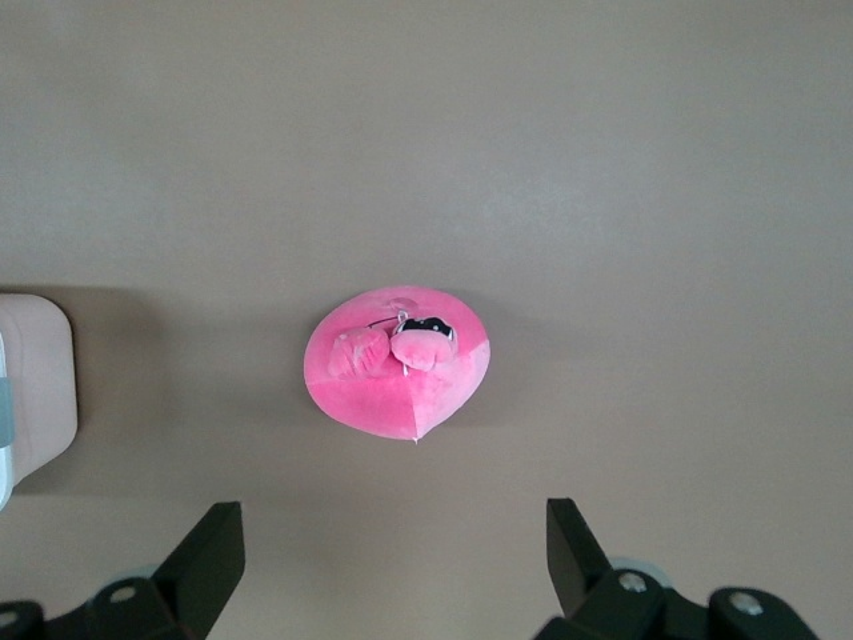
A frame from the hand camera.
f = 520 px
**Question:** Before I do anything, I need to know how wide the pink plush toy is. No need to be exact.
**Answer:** 17 centimetres

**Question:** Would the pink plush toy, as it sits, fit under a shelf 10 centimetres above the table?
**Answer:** nope

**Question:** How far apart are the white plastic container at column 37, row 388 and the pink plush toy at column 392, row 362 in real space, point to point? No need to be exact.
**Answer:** 38 centimetres

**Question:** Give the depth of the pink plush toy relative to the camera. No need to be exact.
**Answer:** 45 centimetres

